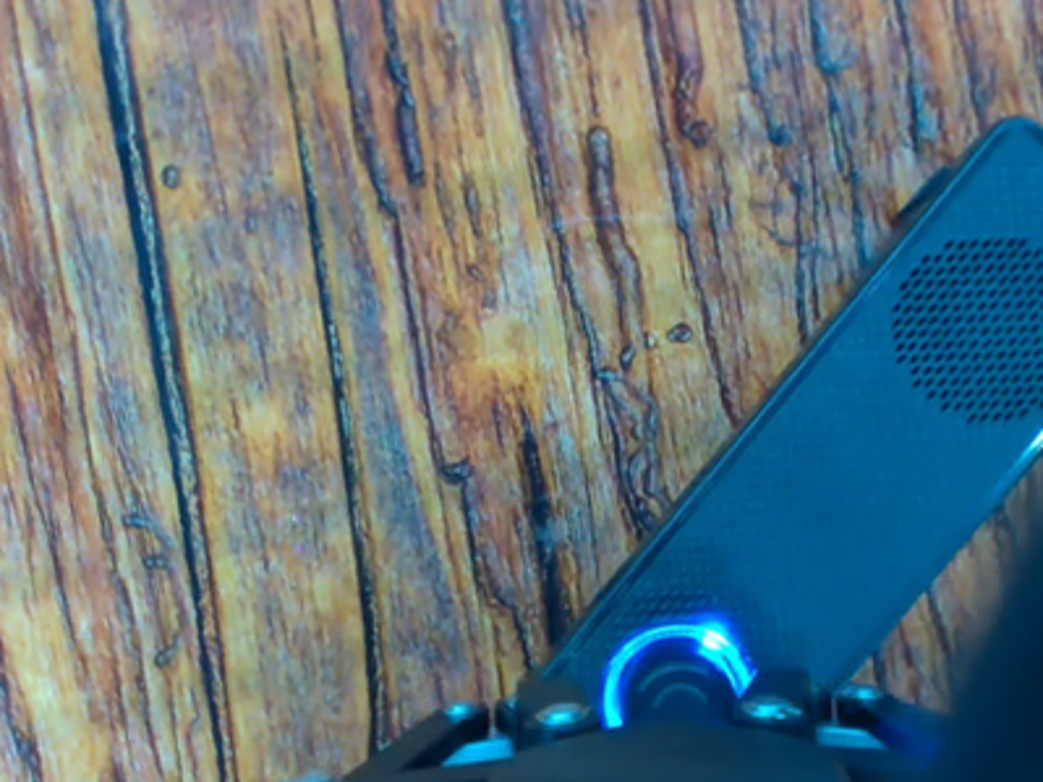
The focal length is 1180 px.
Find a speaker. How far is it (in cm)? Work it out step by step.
Location: (824, 519)
Edge pixels: (777, 388), (965, 538)
Apparent size = sqrt((965 - 777)^2 + (538 - 388)^2) = 241 px
Actual size: about 5.8 cm
Distance from the camera = focal length * actual size / apparent size = 1180 * 5.8 / 241 = 28.4 cm
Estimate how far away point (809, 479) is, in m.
0.282
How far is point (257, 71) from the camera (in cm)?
31.2
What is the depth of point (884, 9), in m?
0.325
